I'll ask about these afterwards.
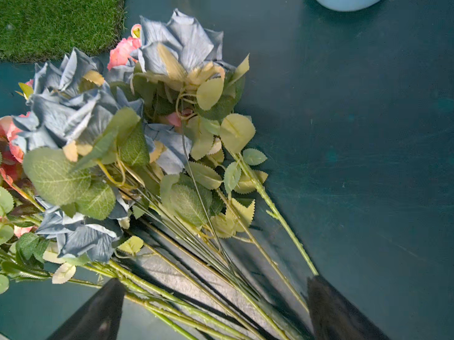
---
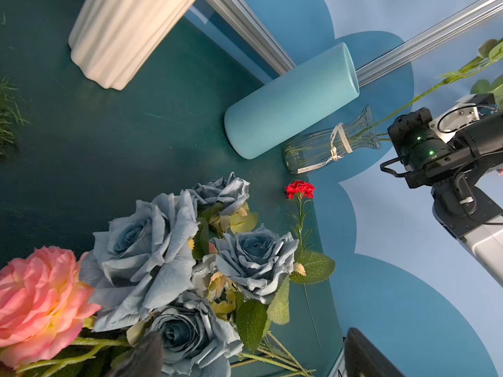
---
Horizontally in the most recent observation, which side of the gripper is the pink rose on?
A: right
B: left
B
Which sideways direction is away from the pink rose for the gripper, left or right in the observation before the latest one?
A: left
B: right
B
